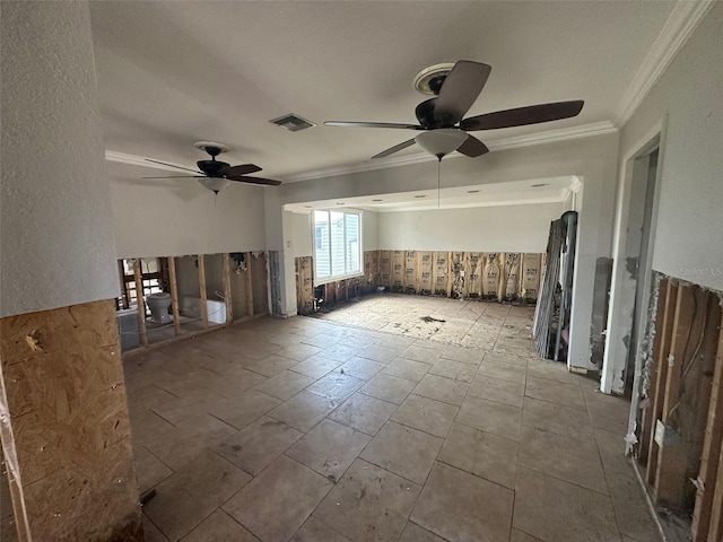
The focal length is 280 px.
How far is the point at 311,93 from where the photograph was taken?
209cm

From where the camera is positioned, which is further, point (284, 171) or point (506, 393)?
point (284, 171)

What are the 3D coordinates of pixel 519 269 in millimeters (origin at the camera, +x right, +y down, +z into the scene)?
(3761, -40, 6738)

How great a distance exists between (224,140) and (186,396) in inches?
106

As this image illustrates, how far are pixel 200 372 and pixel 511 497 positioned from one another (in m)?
3.24

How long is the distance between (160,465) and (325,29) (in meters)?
2.91

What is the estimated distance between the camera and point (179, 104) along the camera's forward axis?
2.24 meters

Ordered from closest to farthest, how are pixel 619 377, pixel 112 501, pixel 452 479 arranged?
pixel 112 501
pixel 452 479
pixel 619 377

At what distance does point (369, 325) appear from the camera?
203 inches

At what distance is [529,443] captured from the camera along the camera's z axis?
7.00 feet

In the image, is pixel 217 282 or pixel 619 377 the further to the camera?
pixel 217 282

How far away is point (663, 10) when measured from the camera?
1.37 m

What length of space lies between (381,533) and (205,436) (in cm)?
154

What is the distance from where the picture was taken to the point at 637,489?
173 centimetres

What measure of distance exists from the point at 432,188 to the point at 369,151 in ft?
3.06

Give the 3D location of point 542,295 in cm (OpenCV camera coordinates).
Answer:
(252, 34, 393)

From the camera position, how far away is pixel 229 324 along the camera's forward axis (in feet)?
16.5

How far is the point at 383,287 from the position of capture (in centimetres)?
844

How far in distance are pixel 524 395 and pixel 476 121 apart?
2.53 metres

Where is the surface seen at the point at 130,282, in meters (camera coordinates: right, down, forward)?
(-4.67, 0.24, 5.71)

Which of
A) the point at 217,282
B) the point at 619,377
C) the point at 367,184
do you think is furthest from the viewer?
the point at 217,282

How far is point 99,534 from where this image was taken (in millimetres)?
1312

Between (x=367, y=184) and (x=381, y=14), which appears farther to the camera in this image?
(x=367, y=184)
